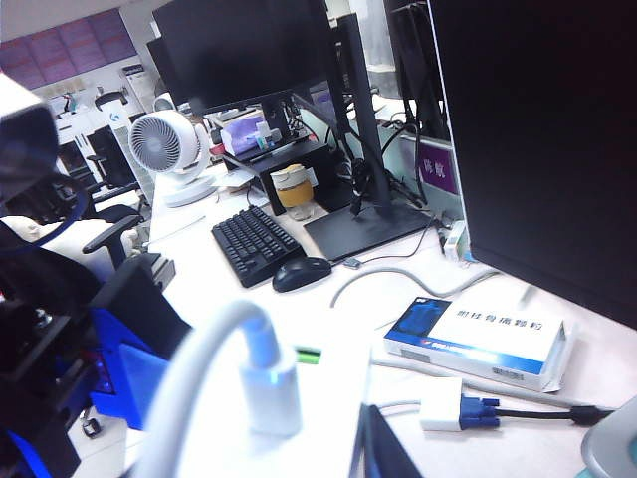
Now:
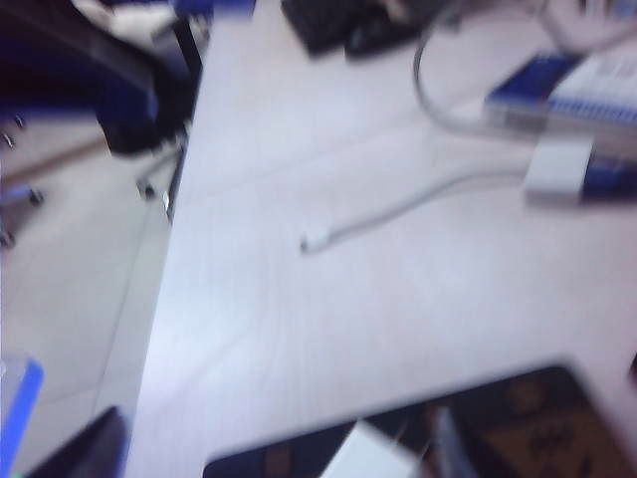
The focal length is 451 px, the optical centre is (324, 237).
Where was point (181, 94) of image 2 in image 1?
hidden
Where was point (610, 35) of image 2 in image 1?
[466, 277]
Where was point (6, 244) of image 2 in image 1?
out of view
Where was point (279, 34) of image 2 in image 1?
[213, 261]
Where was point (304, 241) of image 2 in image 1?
out of view
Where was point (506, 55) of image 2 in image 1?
[396, 291]
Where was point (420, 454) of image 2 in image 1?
out of view
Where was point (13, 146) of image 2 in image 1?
out of view
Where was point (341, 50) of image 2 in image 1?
[269, 283]
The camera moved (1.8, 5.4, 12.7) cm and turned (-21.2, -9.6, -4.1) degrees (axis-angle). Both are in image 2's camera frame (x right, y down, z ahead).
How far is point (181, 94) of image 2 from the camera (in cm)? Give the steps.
Match in image 1: hidden, so can't triangulate
Depth by eye ~ 177.8 cm
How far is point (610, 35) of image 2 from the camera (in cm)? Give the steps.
Match in image 1: (466, 277)
Lens distortion: small
Without the rotation = (466, 277) rotated by (21.2, 9.6, 4.1) degrees = (565, 117)
Disparity in y = 117 - 35 = 82 px
Pixels from centre = 117 - 237 = -120 px
Depth = (focal length * move down - pixels from centre * move ahead) / disparity = (451 * 5.4 - (-120) * 12.7) / 82 = (2435.4 - (-1524)) / 82 = 3959.4 / 82 = 48.3 cm
